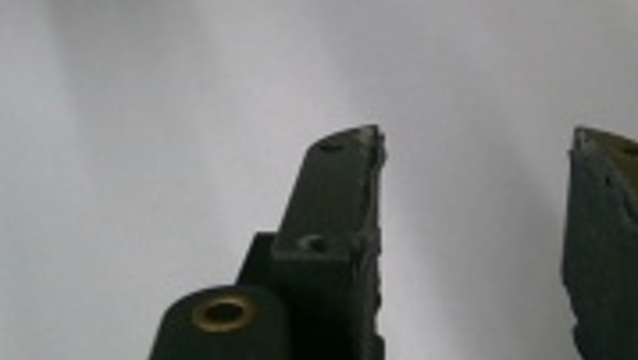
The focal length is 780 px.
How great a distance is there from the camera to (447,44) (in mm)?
215

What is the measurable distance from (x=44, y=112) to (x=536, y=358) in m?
0.154

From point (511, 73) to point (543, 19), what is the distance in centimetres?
2.0

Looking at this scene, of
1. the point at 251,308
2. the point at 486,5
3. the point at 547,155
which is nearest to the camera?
the point at 251,308

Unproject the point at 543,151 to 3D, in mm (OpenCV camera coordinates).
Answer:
(58, -7, 196)

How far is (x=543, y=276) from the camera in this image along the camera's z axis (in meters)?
0.184

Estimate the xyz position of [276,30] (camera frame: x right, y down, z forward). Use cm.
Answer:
(-1.2, -4.4, 22.9)

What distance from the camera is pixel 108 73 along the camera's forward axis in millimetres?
235

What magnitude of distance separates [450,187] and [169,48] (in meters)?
0.095

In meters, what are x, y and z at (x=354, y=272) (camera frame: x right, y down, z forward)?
(0.004, 0.009, 0.074)

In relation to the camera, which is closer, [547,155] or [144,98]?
[547,155]

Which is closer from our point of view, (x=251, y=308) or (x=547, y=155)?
(x=251, y=308)

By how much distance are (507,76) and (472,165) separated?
0.028 metres

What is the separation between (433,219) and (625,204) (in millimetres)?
114

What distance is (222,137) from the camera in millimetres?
218

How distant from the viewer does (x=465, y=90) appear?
8.18 inches

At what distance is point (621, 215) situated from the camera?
0.082 m

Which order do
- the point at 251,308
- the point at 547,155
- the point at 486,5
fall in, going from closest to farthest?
1. the point at 251,308
2. the point at 547,155
3. the point at 486,5

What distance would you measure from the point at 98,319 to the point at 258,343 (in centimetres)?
14.8

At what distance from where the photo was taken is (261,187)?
210 millimetres

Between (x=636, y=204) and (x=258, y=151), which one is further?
(x=258, y=151)

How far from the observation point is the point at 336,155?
9.7 centimetres

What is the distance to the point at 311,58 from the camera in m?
0.223
